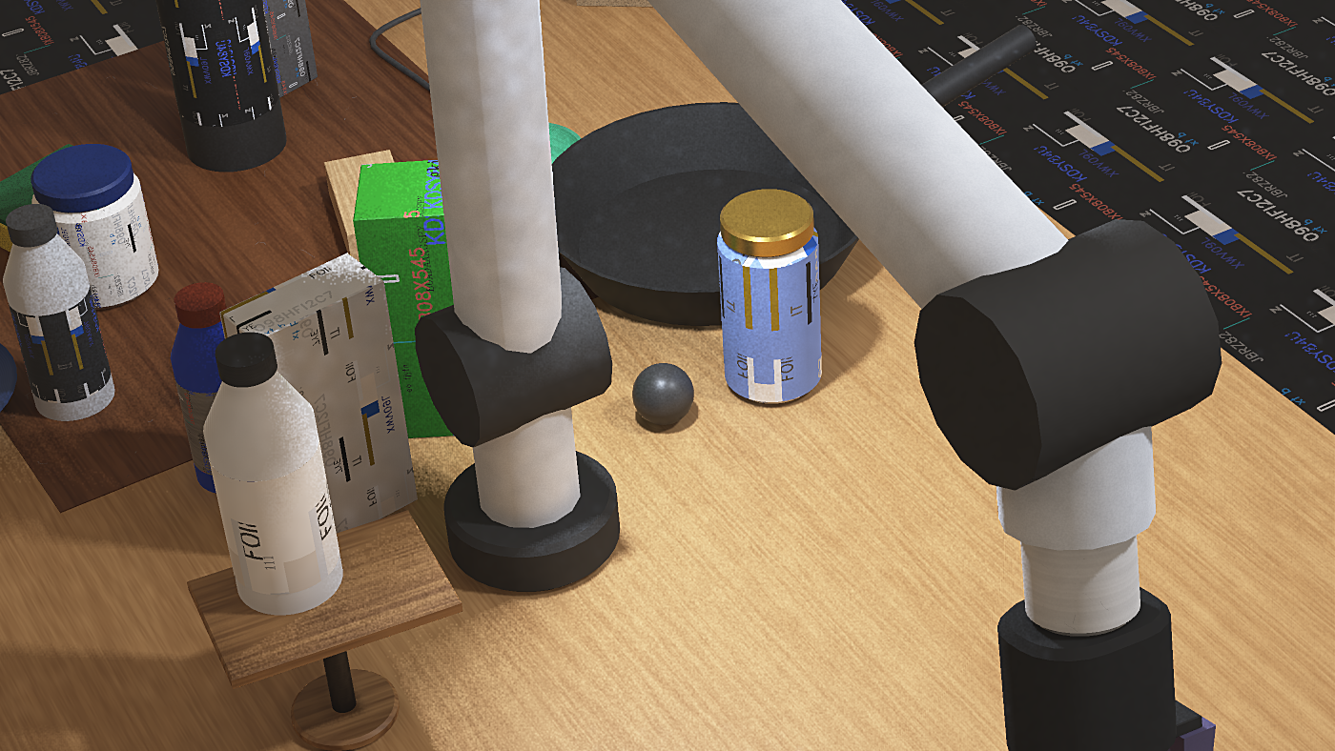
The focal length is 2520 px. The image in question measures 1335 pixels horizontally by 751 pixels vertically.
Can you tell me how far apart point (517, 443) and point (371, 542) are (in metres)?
0.109

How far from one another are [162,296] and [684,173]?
0.386 meters

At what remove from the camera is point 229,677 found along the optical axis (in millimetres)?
1326

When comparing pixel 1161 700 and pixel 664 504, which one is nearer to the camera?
pixel 1161 700

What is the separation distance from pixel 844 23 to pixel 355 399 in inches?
22.07

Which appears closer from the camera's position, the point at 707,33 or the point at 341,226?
the point at 707,33

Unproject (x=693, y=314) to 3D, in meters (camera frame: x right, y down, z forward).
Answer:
(0.018, -0.041, 1.690)

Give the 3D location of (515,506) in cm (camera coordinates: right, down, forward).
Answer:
(-9.0, 7.7, 148.8)

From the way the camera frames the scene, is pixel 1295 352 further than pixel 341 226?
Yes

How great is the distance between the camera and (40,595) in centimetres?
152.8

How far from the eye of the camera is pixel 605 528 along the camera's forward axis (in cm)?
150.4

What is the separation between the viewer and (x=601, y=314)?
67.92 inches

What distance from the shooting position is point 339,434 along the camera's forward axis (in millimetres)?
1510

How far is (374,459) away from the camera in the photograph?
1538mm

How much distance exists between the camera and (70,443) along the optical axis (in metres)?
1.643

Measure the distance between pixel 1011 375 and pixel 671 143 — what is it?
0.941 meters

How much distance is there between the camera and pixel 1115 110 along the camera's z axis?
10.975 feet

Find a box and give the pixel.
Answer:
[341, 380]
